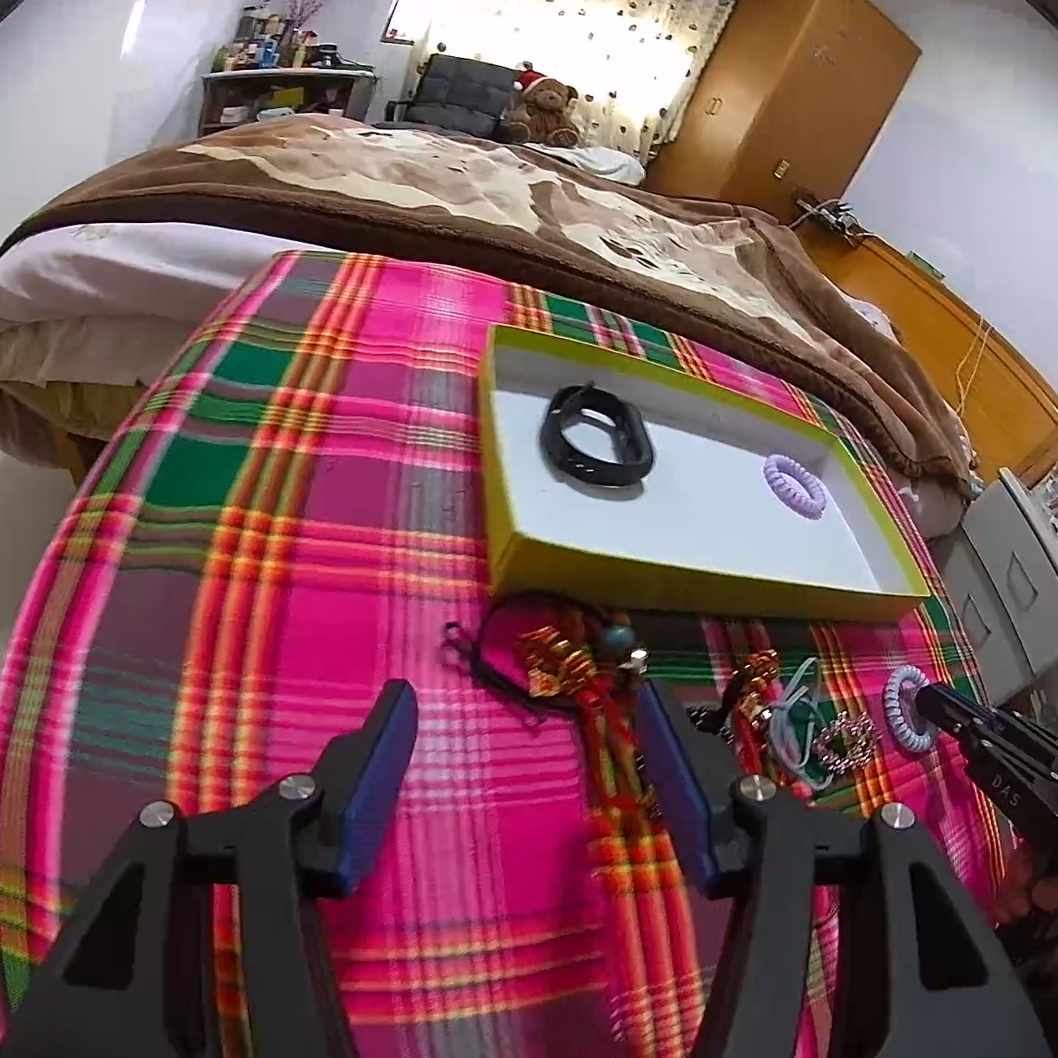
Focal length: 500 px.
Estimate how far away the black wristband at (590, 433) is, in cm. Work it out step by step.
Real size ≈ 5.7 cm
Endpoints: (547, 411), (652, 466)
Size in pixels = sqrt((652 - 547)^2 + (466 - 411)^2) = 119 px
Distance = focal length * real size / size in pixels = 500 * 5.7 / 119 = 23.9 cm
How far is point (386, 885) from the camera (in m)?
0.11
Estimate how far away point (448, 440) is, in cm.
22.4
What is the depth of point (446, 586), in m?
0.18
